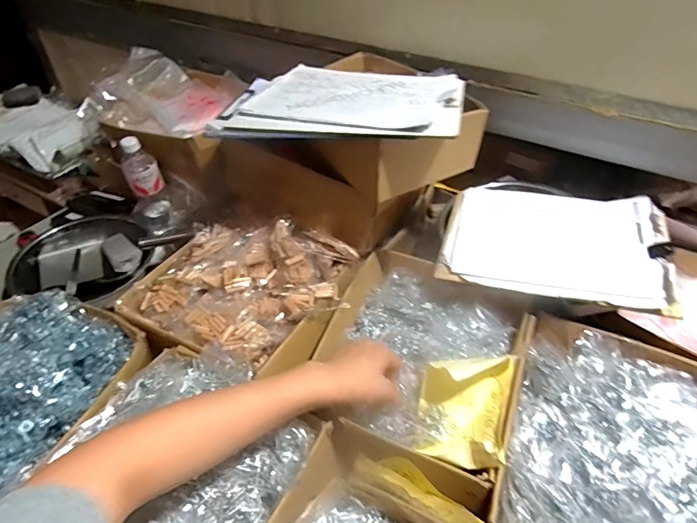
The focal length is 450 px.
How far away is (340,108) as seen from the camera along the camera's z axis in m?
0.647

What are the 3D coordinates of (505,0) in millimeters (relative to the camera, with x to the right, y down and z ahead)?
(227, -378, 647)

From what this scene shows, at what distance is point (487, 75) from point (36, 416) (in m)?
0.816

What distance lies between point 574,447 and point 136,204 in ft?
3.020

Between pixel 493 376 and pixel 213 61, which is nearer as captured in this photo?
pixel 493 376

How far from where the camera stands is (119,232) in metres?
0.844

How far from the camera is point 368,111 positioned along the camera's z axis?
634 millimetres

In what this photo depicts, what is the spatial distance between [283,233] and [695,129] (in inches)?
24.92

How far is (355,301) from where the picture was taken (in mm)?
702

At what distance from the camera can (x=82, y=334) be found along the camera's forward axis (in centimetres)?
63.3

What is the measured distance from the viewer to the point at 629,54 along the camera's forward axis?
0.638 m

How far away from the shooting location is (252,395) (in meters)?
0.441

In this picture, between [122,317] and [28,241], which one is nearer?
[122,317]

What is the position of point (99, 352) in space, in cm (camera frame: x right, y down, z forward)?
(-33.8, 12.3, 60.6)

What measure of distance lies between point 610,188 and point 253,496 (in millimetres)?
808

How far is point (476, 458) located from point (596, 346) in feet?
0.842

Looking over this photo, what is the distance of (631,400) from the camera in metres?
0.571

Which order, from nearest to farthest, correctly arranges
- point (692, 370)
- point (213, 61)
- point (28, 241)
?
point (692, 370) → point (28, 241) → point (213, 61)

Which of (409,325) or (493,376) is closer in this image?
(493,376)

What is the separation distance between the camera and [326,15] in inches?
34.37

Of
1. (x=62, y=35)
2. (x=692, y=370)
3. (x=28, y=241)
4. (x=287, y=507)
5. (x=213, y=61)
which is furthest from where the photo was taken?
(x=62, y=35)

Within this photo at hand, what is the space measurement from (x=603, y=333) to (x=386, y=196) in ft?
1.194

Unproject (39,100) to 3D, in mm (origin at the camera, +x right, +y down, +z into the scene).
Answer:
(-918, -479, 1330)
